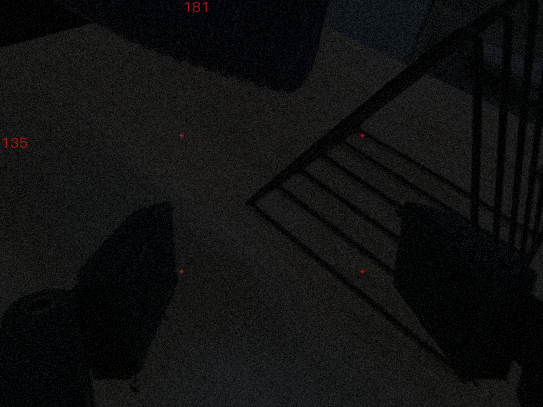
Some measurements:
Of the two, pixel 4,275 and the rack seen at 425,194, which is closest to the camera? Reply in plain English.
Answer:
Of pixel 4,275 and the rack seen at 425,194, the camera is closer to pixel 4,275.
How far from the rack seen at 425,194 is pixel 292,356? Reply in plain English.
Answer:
The 3D distance between pixel 292,356 and the rack seen at 425,194 comes to 19.2cm.
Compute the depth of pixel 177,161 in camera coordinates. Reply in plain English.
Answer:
Judging by eye, pixel 177,161 is 32.7cm from the camera.
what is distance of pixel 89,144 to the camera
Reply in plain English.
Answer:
Looking through the camera, pixel 89,144 is about 32.9cm away.
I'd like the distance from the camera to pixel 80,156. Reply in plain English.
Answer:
The distance between the camera and pixel 80,156 comes out to 31.7cm.
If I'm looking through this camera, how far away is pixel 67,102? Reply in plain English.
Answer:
Pixel 67,102 appears at a camera distance of 36.5cm.
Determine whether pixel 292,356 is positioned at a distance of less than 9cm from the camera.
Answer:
no
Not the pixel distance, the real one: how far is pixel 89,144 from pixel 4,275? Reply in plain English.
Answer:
A string stretched from pixel 89,144 to pixel 4,275 would measure 13.7cm.
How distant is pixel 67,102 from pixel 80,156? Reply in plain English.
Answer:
Straight-line distance, pixel 80,156 to pixel 67,102: 8.7cm.
